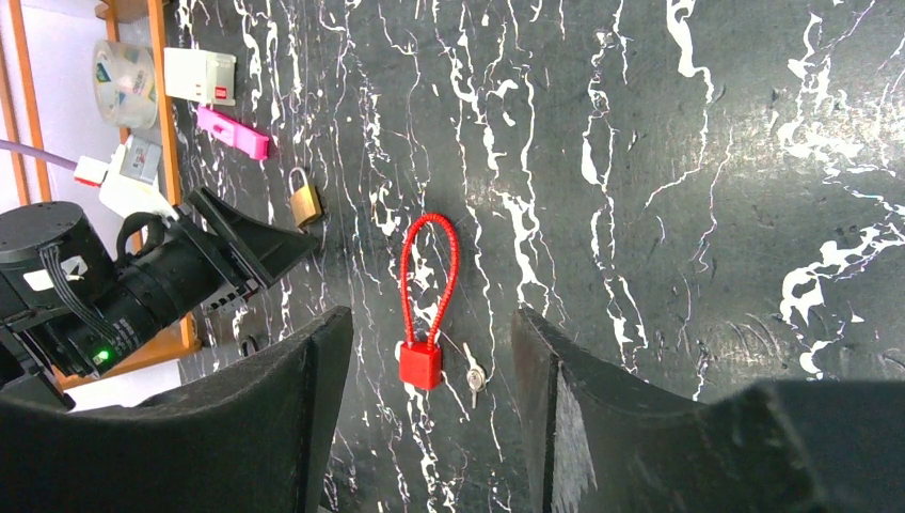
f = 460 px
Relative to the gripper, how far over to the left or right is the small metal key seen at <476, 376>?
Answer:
Estimate: 2.6 cm right.
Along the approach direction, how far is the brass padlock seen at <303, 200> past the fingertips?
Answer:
The brass padlock seen at <303, 200>: 25.3 cm.
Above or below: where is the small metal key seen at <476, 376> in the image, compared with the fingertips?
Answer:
The small metal key seen at <476, 376> appears below the fingertips in the image.
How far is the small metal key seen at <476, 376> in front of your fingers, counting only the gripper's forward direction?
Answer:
Close to 7.6 cm.
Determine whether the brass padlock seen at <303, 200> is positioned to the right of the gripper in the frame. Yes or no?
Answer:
No
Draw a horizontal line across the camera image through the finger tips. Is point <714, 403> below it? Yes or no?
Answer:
Yes.
